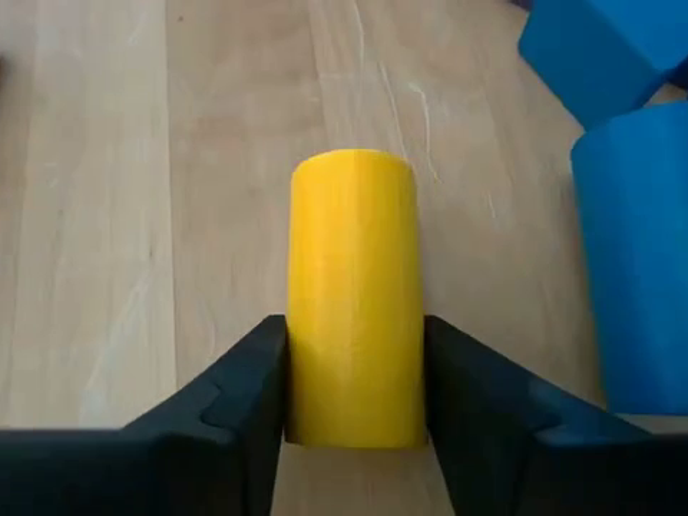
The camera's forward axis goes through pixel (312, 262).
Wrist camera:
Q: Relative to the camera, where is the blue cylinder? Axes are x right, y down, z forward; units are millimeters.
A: 67, -1, 87
